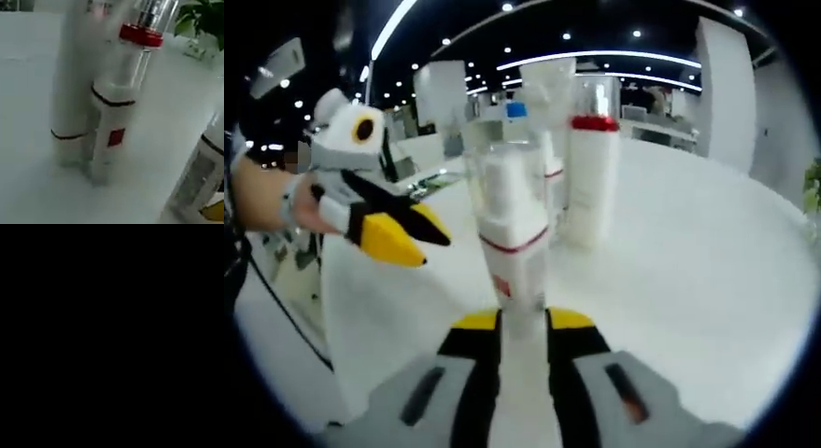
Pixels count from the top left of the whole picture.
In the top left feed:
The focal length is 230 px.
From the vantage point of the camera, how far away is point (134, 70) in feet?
0.527

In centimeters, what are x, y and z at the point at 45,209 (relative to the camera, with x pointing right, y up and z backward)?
(-5.6, -7.3, -16.4)

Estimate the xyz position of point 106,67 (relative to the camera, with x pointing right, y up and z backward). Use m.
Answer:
(-0.005, 0.031, -0.160)

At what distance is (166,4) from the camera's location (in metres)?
0.176

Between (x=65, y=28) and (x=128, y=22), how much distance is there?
0.055m

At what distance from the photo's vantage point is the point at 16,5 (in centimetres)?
231.8

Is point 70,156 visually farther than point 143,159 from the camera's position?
No

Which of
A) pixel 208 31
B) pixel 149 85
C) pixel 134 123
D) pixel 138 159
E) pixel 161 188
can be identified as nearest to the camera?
pixel 161 188

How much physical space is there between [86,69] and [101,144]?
0.057 m

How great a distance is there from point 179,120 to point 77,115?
21.7 cm

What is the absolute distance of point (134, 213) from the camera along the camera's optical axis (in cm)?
17.9

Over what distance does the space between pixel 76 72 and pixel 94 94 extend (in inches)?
0.85

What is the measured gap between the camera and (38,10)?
7.874ft

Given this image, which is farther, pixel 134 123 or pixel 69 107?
pixel 134 123

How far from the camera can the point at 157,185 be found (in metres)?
0.213

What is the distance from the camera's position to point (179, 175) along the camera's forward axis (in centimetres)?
23.2

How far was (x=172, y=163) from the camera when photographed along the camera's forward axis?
0.249 meters
